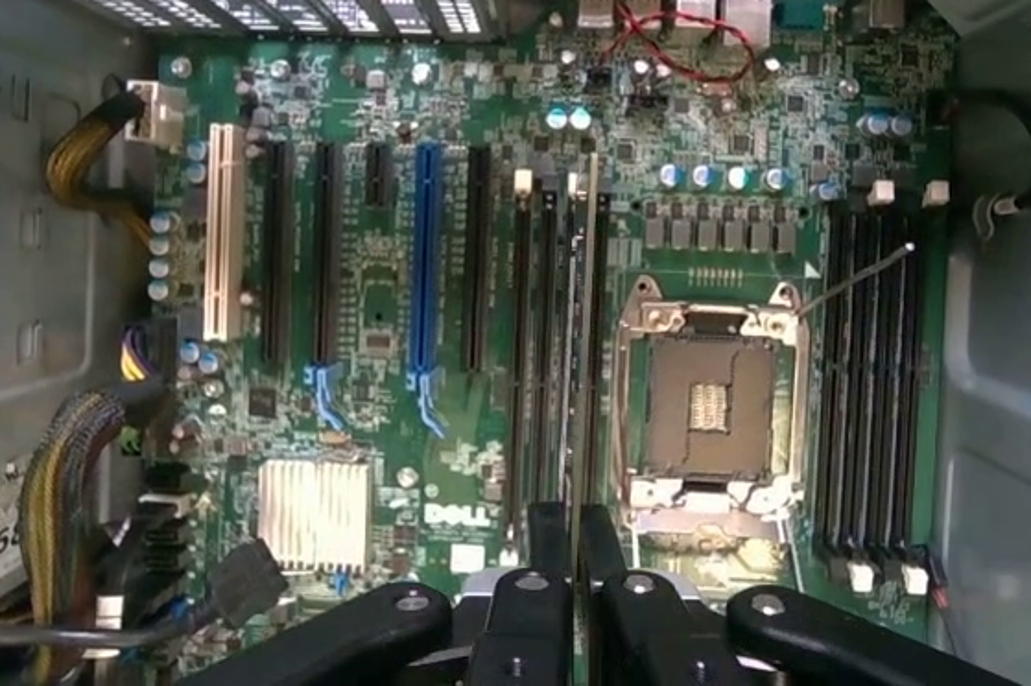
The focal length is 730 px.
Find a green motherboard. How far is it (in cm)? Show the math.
Location: (462, 214)
Opposite edges: (182, 345), (941, 312)
Size in the image = sqrt((941 - 182)**2 + (345 - 312)**2) = 760 px
Physical size ~ 30.6 cm
Depth = focal length * physical size / size in the image = 730 * 30.6 / 760 = 29.4 cm
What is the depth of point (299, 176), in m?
0.298
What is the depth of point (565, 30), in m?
0.292
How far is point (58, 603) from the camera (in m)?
0.225
